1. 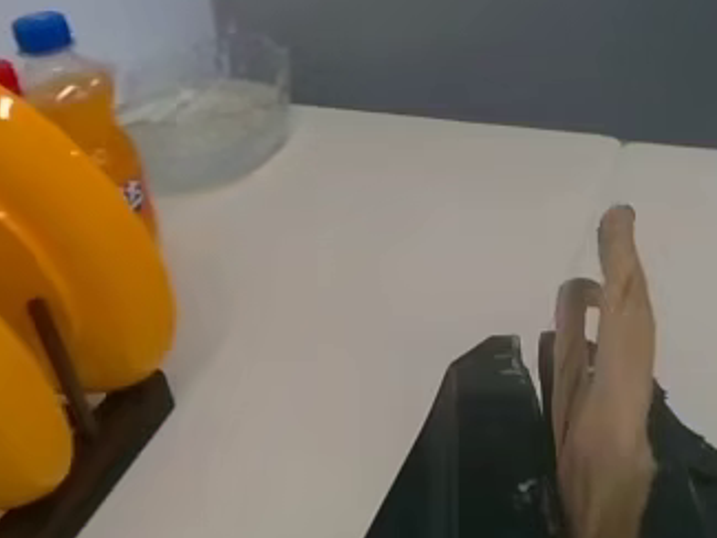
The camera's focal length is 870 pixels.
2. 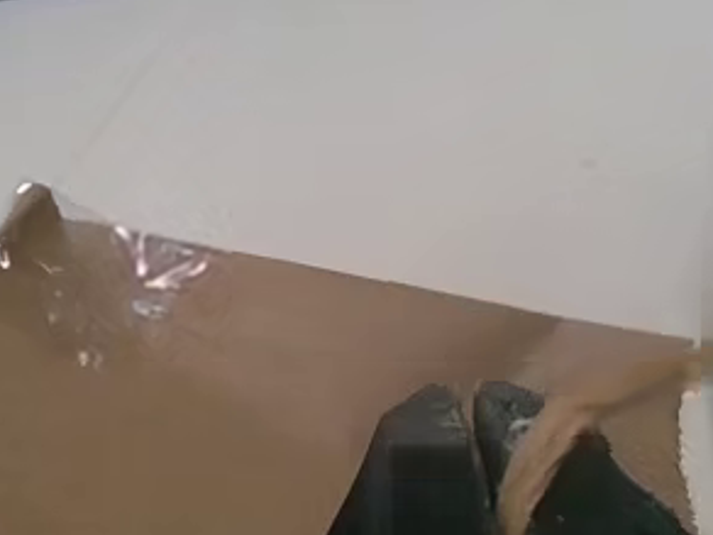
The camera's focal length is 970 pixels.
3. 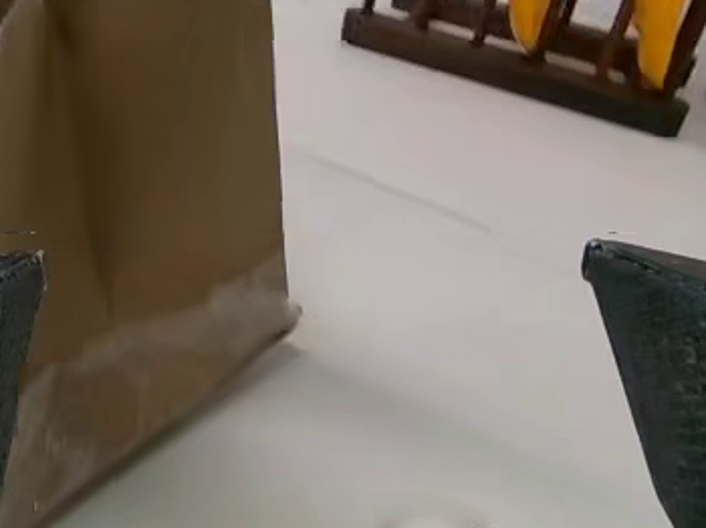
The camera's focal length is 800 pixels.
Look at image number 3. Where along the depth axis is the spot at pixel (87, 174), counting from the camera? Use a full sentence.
From where the picture was taken, the spot at pixel (87, 174) is about 157 mm away.
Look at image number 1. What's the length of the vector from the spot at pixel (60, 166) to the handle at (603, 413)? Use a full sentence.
The distance from the spot at pixel (60, 166) to the handle at (603, 413) is 305 mm.
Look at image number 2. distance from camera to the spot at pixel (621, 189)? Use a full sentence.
Along the camera's viewing axis, the spot at pixel (621, 189) is 332 mm out.
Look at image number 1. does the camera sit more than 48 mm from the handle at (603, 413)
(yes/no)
yes
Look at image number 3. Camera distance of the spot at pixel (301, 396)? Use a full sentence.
The spot at pixel (301, 396) lies at roughly 242 mm from the camera.
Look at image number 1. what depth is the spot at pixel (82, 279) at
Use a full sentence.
The z-distance from the camera to the spot at pixel (82, 279) is 367 mm.
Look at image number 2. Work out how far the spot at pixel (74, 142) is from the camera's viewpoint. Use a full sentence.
The image puts the spot at pixel (74, 142) at a depth of 469 mm.
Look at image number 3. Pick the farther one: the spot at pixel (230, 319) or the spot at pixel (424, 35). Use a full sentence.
Out of the spot at pixel (230, 319) and the spot at pixel (424, 35), the one further from the camera is the spot at pixel (424, 35).
